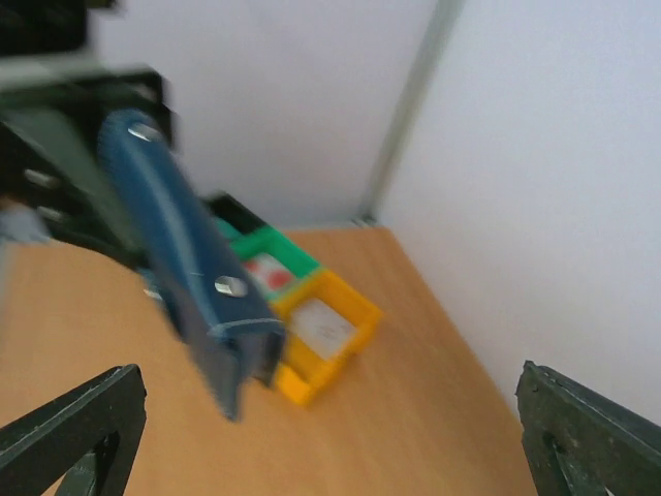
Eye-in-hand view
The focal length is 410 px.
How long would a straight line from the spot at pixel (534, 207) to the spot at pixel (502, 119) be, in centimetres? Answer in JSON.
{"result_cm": 14.5}
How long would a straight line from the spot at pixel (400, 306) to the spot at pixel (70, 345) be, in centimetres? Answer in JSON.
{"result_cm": 51.7}
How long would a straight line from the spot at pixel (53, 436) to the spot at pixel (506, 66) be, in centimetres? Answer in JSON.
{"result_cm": 68.3}
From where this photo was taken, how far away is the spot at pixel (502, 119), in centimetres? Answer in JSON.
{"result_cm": 61.1}
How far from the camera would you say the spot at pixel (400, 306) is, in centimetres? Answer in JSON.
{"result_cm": 74.1}
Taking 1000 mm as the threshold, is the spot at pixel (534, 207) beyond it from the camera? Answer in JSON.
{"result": false}
